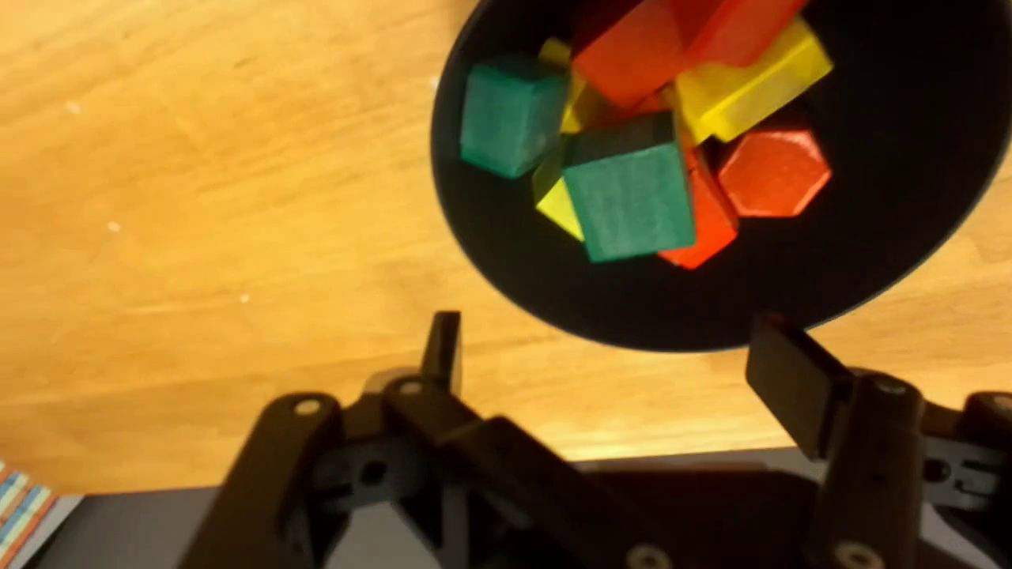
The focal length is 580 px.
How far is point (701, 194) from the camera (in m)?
0.200
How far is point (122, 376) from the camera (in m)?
0.425
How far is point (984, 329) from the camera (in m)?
0.305
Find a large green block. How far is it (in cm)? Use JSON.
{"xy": [518, 89], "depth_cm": 17.1}
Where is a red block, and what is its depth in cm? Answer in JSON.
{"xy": [775, 175], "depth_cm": 20.0}
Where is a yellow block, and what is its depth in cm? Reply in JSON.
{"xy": [732, 96], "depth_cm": 18.2}
